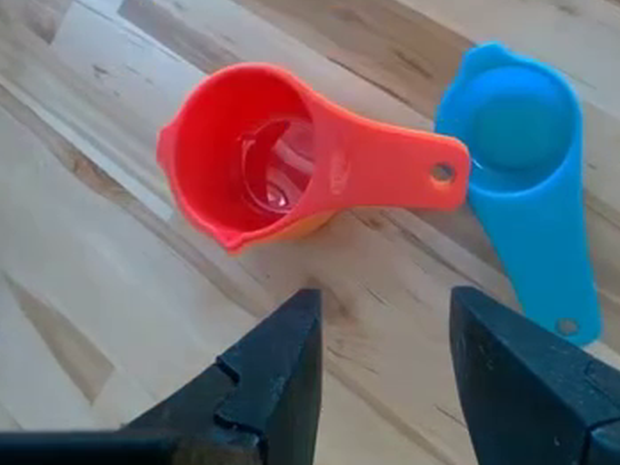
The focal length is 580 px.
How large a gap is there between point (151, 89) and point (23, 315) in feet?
0.586

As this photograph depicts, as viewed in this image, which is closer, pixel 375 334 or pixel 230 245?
pixel 230 245

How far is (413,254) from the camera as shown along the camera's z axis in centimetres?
29.0

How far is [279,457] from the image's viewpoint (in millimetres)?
65

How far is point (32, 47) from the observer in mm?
405

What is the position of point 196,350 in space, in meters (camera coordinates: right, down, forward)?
(-0.066, 0.069, 0.343)

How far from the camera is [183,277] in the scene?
34.8 cm

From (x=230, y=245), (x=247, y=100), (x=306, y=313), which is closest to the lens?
(x=306, y=313)

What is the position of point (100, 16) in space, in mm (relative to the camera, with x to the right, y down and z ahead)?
(-138, -143, 381)

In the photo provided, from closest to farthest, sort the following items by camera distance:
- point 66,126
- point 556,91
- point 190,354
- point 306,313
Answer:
point 306,313, point 556,91, point 190,354, point 66,126

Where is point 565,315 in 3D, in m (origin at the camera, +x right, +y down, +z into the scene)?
(0.113, 0.036, 0.249)

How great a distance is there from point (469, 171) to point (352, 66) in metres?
0.093

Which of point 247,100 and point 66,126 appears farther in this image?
point 66,126

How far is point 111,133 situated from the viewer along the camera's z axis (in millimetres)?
374

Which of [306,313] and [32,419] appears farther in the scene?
[32,419]

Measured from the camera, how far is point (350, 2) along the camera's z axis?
307 millimetres

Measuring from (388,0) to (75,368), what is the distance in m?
0.297

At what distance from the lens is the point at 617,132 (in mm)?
252

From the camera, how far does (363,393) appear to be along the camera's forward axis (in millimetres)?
299

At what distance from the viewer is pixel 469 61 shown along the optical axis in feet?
0.808

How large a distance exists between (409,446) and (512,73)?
18.6 cm

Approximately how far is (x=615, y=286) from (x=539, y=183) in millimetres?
60

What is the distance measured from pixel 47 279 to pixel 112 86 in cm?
13.6
